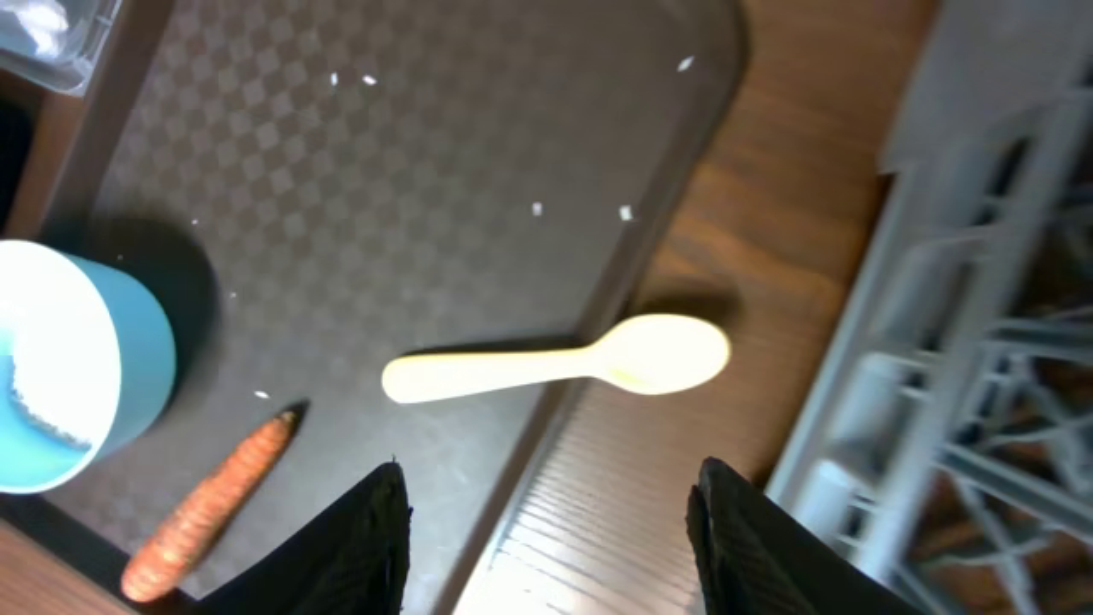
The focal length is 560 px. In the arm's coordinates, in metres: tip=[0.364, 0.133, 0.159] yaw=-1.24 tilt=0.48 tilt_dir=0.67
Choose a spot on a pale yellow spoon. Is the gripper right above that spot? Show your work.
Pale yellow spoon: at (658, 356)
Going straight down, the gripper lands at: (602, 385)
Gap right in the picture ≈ 0.025 m
Gap up in the picture ≈ 0.015 m
Picture right, in the arm's axes = (cos(yaw), sin(yaw)) = (cos(-1.24), sin(-1.24)) = (0.325, -0.946)
Picture up, in the arm's axes = (-sin(yaw), cos(yaw)) = (0.946, 0.325)
Move = gap right · picture right + gap up · picture up = 0.025 · (0.325, -0.946) + 0.015 · (0.946, 0.325) = (0.022, -0.019) m
Goal = tip + move = (0.364, 0.133) + (0.022, -0.019) = (0.386, 0.114) m
Distance to move = √(0.022² + (-0.019)²) = 0.029 m
Lined up (within 0.02 m)? 0.029 ≥ 0.02, so no
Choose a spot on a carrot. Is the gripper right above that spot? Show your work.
Carrot: at (164, 561)
Going straight down, the gripper lands at: (602, 385)
Gap right in the picture ≈ -0.218 m
Gap up in the picture ≈ -0.093 m
Picture right, in the arm's axes = (cos(yaw), sin(yaw)) = (cos(-1.24), sin(-1.24)) = (0.325, -0.946)
Picture up, in the arm's axes = (-sin(yaw), cos(yaw)) = (0.946, 0.325)
Move = gap right · picture right + gap up · picture up = -0.218 · (0.325, -0.946) + (-0.093) · (0.946, 0.325) = (-0.159, 0.176) m
Goal = tip + move = (0.364, 0.133) + (-0.159, 0.176) = (0.205, 0.309) m
Distance to move = √((-0.159)² + 0.176²) = 0.237 m
Lined up (within 0.02 m)? 0.237 ≥ 0.02, so no
